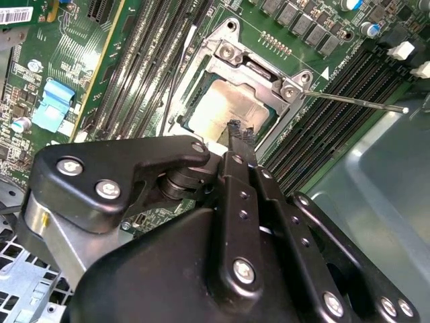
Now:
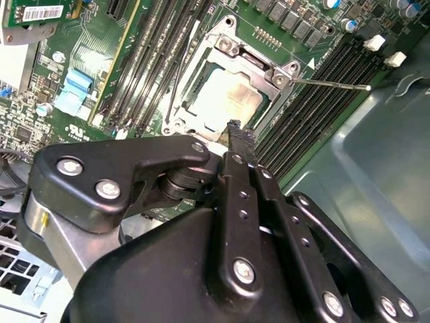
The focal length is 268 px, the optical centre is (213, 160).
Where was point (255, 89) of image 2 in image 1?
[261, 102]
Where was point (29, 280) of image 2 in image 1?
[6, 314]
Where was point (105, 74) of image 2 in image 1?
[88, 85]
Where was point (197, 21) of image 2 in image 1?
[194, 25]
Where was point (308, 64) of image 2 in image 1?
[322, 74]
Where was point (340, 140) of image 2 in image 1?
[355, 158]
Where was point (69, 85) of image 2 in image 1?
[48, 98]
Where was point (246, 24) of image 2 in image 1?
[251, 28]
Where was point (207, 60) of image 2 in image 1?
[205, 69]
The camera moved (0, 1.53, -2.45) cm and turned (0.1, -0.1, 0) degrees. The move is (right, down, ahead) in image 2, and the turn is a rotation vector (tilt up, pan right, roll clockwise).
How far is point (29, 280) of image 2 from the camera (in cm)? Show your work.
Same point in image 1: (6, 314)
Lens distortion: small
With the camera's turn undone = (6, 314) rotated by (-0.1, 0.1, 0) degrees = (7, 314)
Parallax in y = 314 - 280 = 34 px
Pixels from centre = 314 - 160 = 154 px
Depth = (focal length * move down - pixels from centre * move ahead) / parallax = (268 * 1.53 - 154 * (-2.45)) / 34 = (410.04 - (-377.3)) / 34 = 787.34 / 34 = 23.2 cm
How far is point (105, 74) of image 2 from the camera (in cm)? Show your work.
Same point in image 1: (88, 85)
Lens distortion: small
With the camera's turn undone = (88, 85) rotated by (-0.1, 0.1, 0) degrees = (89, 86)
Parallax in x = 89 - 105 = -16 px
Pixels from centre = 89 - 213 = -124 px
Depth = (focal length * move right - pixels from centre * move ahead) / parallax = (268 * 0 - (-124) * (-2.45)) / (-16) = (0 - 303.8) / (-16) = -303.8 / (-16) = 19.0 cm
